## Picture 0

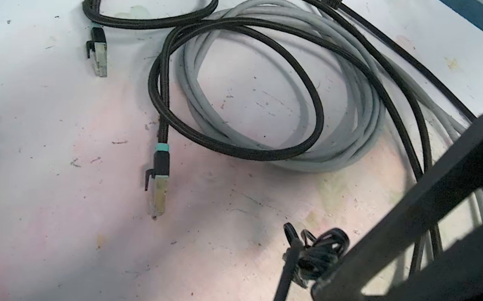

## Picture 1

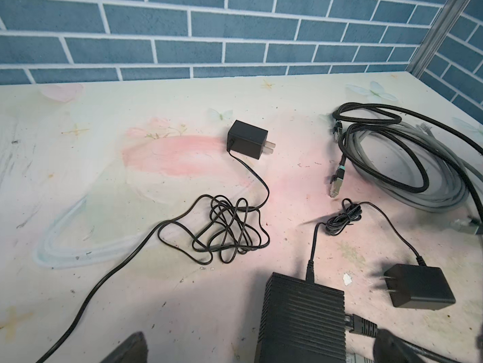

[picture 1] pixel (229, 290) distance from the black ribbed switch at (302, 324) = 7 cm
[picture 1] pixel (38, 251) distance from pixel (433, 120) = 64 cm
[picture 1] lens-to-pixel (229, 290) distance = 21 cm
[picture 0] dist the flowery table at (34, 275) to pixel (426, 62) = 42 cm
